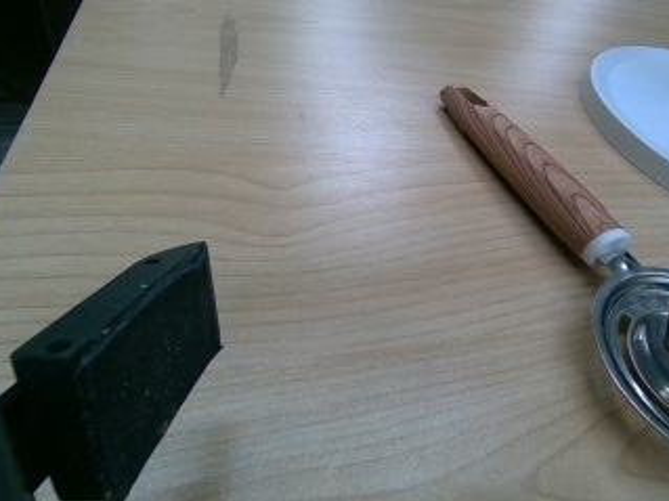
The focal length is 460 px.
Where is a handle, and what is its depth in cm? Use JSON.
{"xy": [565, 204], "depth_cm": 17.4}
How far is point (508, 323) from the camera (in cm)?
14.9
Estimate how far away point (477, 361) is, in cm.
13.7
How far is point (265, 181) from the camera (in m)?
0.173
